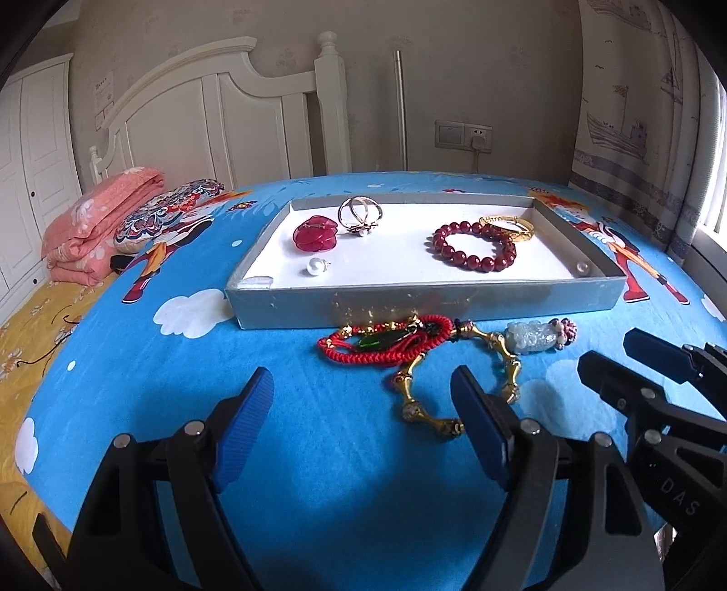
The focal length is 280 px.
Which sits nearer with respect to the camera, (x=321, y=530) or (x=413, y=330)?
(x=321, y=530)

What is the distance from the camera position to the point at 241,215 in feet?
1.19

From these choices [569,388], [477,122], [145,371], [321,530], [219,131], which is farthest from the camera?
[219,131]

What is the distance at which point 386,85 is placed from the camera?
25.79 inches

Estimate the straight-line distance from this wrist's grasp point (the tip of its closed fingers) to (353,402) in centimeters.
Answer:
1.7

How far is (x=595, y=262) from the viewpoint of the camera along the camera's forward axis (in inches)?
7.29

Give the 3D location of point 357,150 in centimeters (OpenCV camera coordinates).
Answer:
(-1.5, -47.1, 79.8)

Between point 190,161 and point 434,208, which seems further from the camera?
point 190,161

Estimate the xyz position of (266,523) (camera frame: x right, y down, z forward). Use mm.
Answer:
(-39, 92, 83)

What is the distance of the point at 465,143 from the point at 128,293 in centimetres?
88.1

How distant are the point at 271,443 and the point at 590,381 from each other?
6.27 inches

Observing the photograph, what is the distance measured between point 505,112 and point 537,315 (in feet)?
2.60

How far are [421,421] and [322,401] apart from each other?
0.163 ft

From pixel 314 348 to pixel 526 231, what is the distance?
0.24 meters

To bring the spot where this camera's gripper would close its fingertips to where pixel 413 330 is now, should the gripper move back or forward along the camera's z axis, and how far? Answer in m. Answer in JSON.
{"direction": "forward", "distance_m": 0.022}

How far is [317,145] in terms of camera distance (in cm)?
78.0

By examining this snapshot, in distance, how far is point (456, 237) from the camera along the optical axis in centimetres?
25.8

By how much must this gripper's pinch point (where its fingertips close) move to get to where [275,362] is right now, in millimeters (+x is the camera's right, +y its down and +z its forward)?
(-50, 2, 24)

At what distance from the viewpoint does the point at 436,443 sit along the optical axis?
111mm

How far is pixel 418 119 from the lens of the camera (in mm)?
703

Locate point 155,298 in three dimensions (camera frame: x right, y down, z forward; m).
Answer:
(-0.200, -0.001, 0.218)

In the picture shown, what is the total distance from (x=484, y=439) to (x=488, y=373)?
0.07m

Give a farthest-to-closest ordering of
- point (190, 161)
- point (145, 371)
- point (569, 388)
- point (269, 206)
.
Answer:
point (190, 161) → point (269, 206) → point (145, 371) → point (569, 388)

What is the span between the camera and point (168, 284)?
0.778 feet

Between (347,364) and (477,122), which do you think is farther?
(477,122)

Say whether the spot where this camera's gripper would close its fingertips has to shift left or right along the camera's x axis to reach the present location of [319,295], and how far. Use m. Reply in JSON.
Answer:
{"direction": "left", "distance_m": 0.024}

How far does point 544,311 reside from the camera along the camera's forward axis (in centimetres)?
16.4
